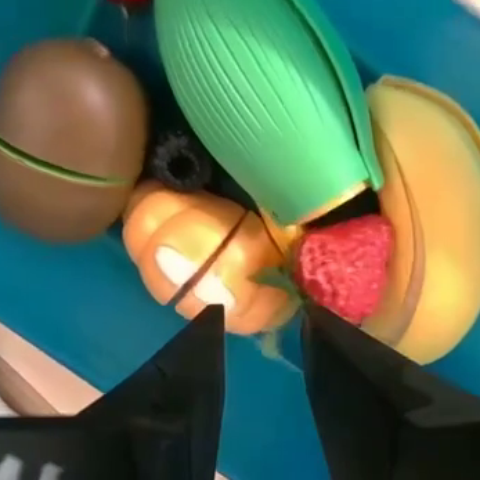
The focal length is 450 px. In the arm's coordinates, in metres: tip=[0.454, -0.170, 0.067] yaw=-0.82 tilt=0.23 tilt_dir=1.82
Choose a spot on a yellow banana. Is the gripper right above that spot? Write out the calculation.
Yellow banana: at (450, 216)
Where the gripper would land: (283, 273)
Offset right in the picture ≈ 0.048 m
Offset up in the picture ≈ 0.021 m
Picture right, in the arm's axes = (cos(yaw), sin(yaw)) = (cos(-0.82), sin(-0.82)) = (0.682, -0.731)
Picture up, in the arm's axes = (-sin(yaw), cos(yaw)) = (0.731, 0.682)
Move = offset right × picture right + offset up × picture up = 0.048 × (0.682, -0.731) + 0.021 × (0.731, 0.682) = (0.048, -0.021) m
Goal = tip + move = (0.454, -0.170) + (0.048, -0.021) = (0.502, -0.191) m
Length of the move = √(0.048² + (-0.021)²) = 0.052 m
Lined up (within 0.02 m)? 0.052 ≥ 0.02, so no
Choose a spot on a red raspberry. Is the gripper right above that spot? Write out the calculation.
Red raspberry: at (342, 266)
Where the gripper would land: (283, 273)
Offset right in the picture ≈ 0.018 m
Offset up in the picture ≈ 0.006 m
Picture right, in the arm's axes = (cos(yaw), sin(yaw)) = (cos(-0.82), sin(-0.82)) = (0.682, -0.731)
Picture up, in the arm's axes = (-sin(yaw), cos(yaw)) = (0.731, 0.682)
Move = offset right × picture right + offset up × picture up = 0.018 × (0.682, -0.731) + 0.006 × (0.731, 0.682) = (0.017, -0.009) m
Goal = tip + move = (0.454, -0.170) + (0.017, -0.009) = (0.471, -0.179) m
Length of the move = √(0.017² + (-0.009)²) = 0.019 m
Lined up (within 0.02 m)? 0.019 < 0.02, so yes
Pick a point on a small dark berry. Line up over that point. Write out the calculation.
Small dark berry: at (177, 161)
Where the gripper would land: (283, 273)
Offset right in the picture ≈ -0.036 m
Offset up in the picture ≈ 0.035 m
Picture right, in the arm's axes = (cos(yaw), sin(yaw)) = (cos(-0.82), sin(-0.82)) = (0.682, -0.731)
Picture up, in the arm's axes = (-sin(yaw), cos(yaw)) = (0.731, 0.682)
Move = offset right × picture right + offset up × picture up = -0.036 × (0.682, -0.731) + 0.035 × (0.731, 0.682) = (0.001, 0.050) m
Goal = tip + move = (0.454, -0.170) + (0.001, 0.050) = (0.455, -0.120) m
Length of the move = √(0.001² + 0.050²) = 0.050 m
Lined up before the move (within 0.02 m)? 0.050 ≥ 0.02, so no
